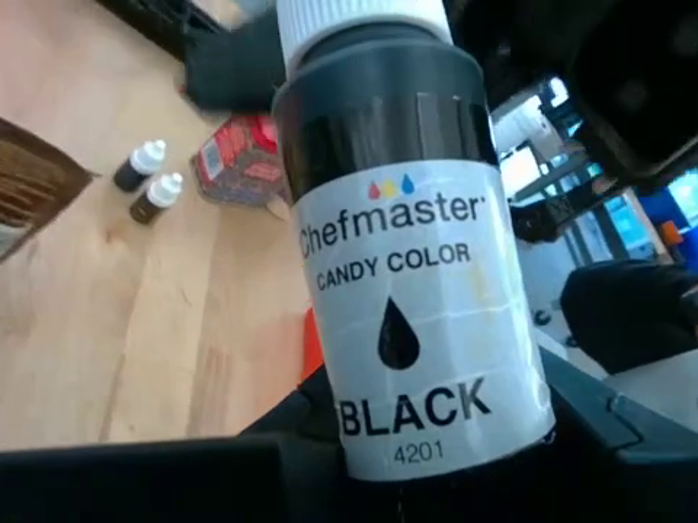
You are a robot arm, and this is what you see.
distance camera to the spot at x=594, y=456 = 5.8 centimetres.
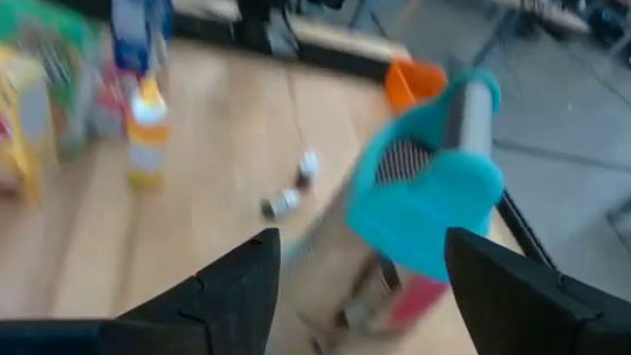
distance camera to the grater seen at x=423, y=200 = 17.4 centimetres.
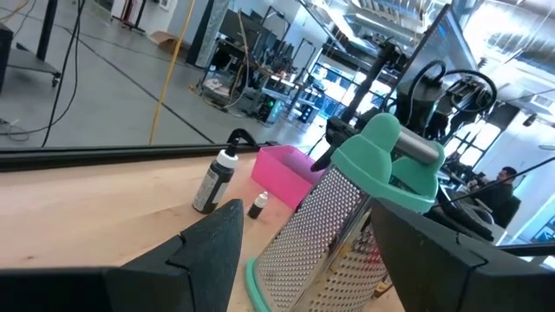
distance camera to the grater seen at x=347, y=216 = 26.4 centimetres.
